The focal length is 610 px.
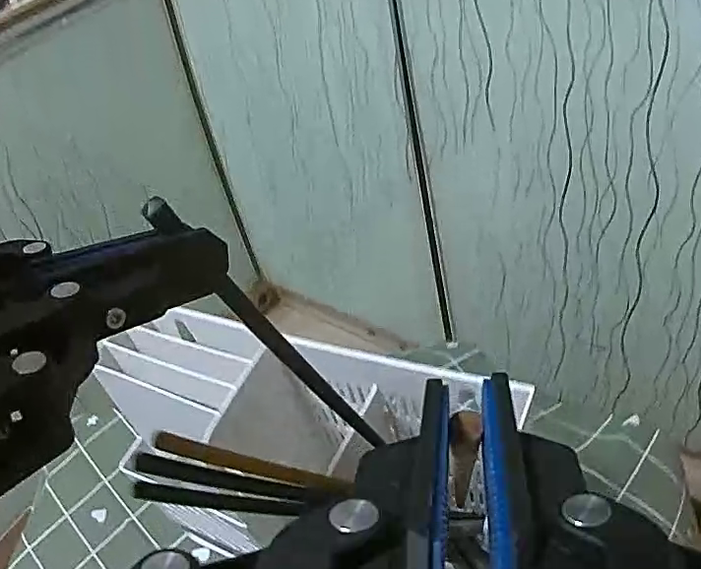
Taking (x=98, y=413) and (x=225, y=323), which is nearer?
(x=225, y=323)

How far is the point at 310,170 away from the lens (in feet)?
2.99

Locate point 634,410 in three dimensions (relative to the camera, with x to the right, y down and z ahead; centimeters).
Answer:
(39.3, 18.4, 77.4)

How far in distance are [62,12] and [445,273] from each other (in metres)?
0.69

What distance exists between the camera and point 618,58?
0.49 meters

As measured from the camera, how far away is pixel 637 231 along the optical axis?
0.59 m

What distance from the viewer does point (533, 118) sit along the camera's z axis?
0.60 m

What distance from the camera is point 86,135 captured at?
2.813 ft

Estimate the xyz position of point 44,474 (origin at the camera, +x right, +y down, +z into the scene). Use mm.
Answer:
(-303, 183, 515)

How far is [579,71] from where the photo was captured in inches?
20.73

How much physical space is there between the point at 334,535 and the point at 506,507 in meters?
0.03

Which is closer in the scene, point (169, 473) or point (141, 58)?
point (169, 473)

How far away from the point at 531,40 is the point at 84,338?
0.54m

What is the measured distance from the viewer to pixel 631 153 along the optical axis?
1.783ft

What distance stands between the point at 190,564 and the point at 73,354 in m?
0.06

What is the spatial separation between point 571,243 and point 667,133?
0.20 metres

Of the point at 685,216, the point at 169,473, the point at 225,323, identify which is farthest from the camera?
the point at 685,216

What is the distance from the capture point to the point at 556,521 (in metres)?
0.08

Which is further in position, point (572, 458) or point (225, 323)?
point (225, 323)

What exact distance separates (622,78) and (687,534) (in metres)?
0.41

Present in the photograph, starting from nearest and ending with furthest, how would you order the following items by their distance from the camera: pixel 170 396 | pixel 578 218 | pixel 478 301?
pixel 170 396 → pixel 578 218 → pixel 478 301

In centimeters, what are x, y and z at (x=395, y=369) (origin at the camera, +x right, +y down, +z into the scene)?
(2.1, 4.1, 29.1)

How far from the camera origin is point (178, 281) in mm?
152
